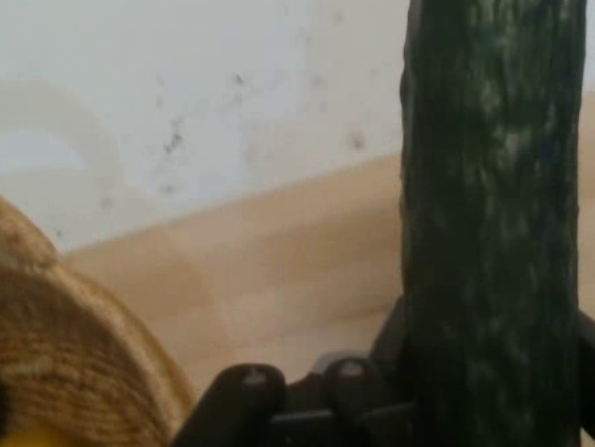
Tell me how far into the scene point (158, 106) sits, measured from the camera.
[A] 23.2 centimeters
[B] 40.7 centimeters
[B]

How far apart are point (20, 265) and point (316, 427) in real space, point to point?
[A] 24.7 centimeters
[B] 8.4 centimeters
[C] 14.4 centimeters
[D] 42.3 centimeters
[A]

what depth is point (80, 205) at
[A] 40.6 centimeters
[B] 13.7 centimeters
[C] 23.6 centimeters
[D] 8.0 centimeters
[A]

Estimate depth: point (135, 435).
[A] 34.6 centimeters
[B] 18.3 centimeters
[A]

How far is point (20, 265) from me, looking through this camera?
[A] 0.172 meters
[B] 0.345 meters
[B]

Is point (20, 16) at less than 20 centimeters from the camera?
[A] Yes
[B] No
[B]

